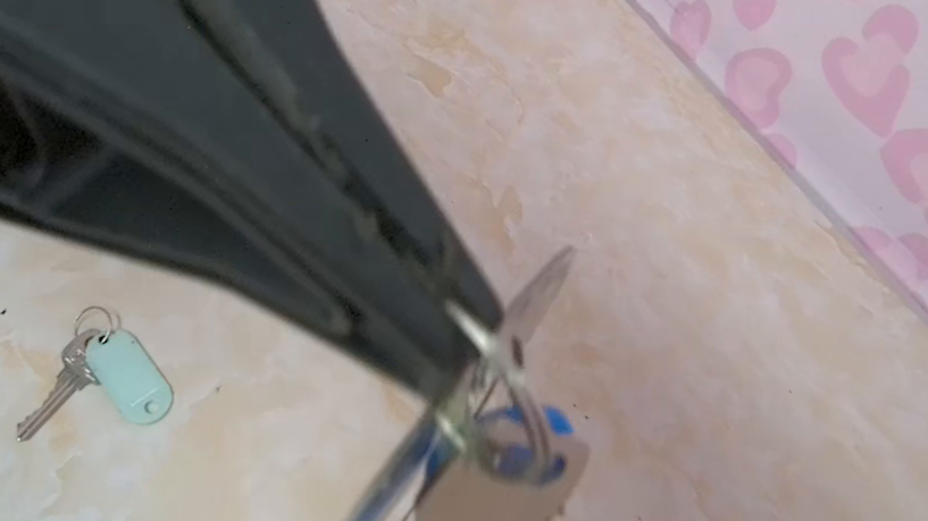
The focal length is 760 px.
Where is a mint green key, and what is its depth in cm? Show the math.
Position in the image: (118, 361)
Edge pixels: (100, 336), (158, 419)
Apparent size = √((158 - 100)² + (419 - 336)²) = 101 px
True size ≈ 4.7 cm
Depth = focal length · true size / apparent size = 760 · 4.7 / 101 = 35.4 cm
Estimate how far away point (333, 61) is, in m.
0.08
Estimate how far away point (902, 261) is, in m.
0.53
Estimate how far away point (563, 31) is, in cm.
61.2
